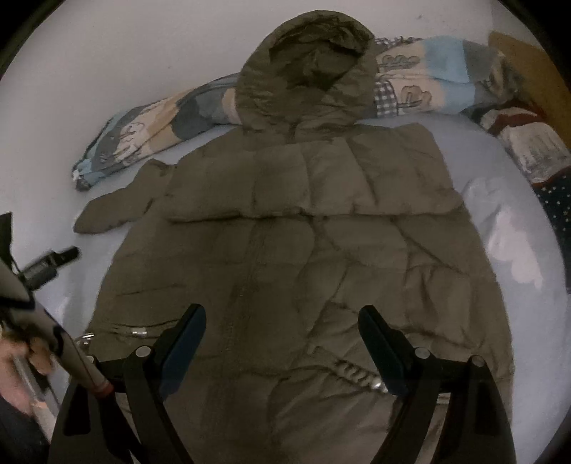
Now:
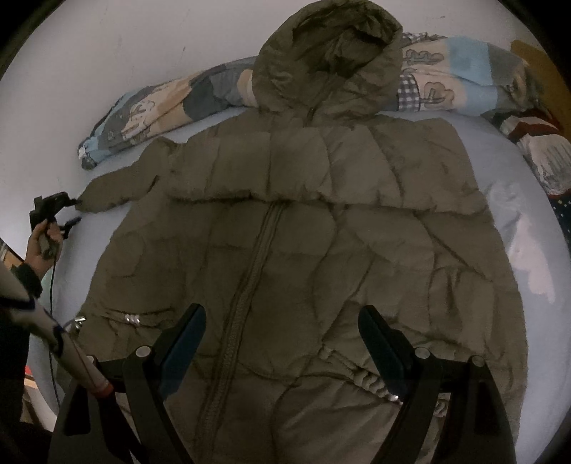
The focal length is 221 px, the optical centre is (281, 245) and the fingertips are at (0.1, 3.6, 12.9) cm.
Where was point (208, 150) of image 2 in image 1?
[198, 172]
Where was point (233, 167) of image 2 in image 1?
[221, 187]
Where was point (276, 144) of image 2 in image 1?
[259, 163]
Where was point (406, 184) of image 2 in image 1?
[380, 192]
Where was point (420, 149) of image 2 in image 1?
[395, 156]
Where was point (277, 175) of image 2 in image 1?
[261, 193]
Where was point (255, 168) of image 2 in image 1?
[242, 187]
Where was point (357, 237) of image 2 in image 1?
[334, 245]
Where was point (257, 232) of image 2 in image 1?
[246, 247]
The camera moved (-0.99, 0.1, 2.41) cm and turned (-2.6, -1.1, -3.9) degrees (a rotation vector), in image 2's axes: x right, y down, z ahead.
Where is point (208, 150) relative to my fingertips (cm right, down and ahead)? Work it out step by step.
In image 1: (198, 172)
Lens distortion: too large to triangulate
Depth by eye ≈ 26.4 cm
Right of the camera ≈ -9.7 cm
Down from the camera ≈ -12.8 cm
From the fingertips = (right, down, depth) − fingertips = (-9.7, -12.8, 26.4) − (0.1, 3.6, 12.9) = (-9.8, -16.4, 13.5) cm
If I closed now, would that point be between the fingertips? no
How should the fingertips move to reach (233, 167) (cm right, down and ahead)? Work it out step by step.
In image 1: (221, 187)
Lens distortion: small
Without the rotation = (221, 187) rotated by (2.6, 1.1, 3.9) degrees = (229, 173)
Disparity in y = 173 − 167 = 6 px, too small to triangulate
Depth by eye ≈ 24.6 cm
Right of the camera ≈ -5.8 cm
Down from the camera ≈ -9.4 cm
From the fingertips = (right, down, depth) − fingertips = (-5.8, -9.4, 24.6) − (0.1, 3.6, 12.9) = (-5.9, -13.0, 11.7) cm
If I closed now, would that point be between the fingertips? no
